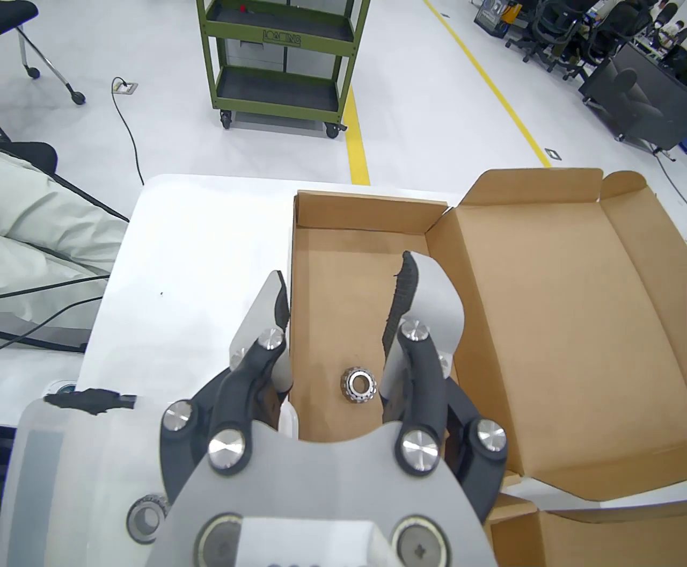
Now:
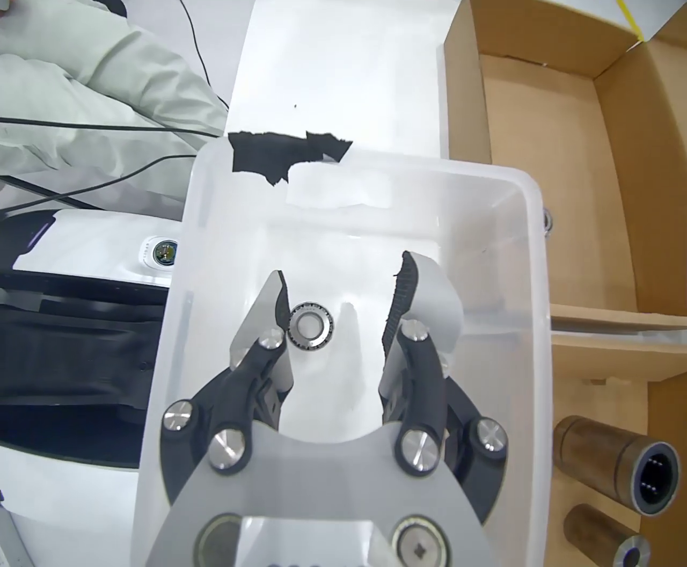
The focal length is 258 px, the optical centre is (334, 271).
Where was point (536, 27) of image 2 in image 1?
[359, 211]
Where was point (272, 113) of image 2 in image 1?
[140, 301]
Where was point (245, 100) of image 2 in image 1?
[117, 291]
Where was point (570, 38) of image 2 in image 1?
[390, 214]
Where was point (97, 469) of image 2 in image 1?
out of view
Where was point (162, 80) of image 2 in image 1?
[78, 230]
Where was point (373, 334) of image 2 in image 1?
hidden
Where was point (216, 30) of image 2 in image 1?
[156, 152]
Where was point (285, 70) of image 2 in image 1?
[156, 259]
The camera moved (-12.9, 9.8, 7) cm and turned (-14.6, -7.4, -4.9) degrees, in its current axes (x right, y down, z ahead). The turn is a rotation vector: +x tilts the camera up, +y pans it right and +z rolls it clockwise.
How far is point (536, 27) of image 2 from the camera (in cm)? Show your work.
In image 1: (359, 211)
Lens distortion: too large to triangulate
Estimated depth: about 24.1 cm
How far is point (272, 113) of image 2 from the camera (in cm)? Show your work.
In image 1: (140, 301)
Lens distortion: small
Without the rotation = (140, 301) rotated by (14.6, 7.4, 4.9) degrees = (187, 221)
Disparity in y = 221 - 113 = 108 px
Pixels from centre = 221 - 271 = -50 px
Depth = (focal length * move down - pixels from centre * move ahead) / disparity = (258 * 9.8 - (-50) * 7) / 108 = (2528.4 - (-350)) / 108 = 2878.4 / 108 = 26.7 cm
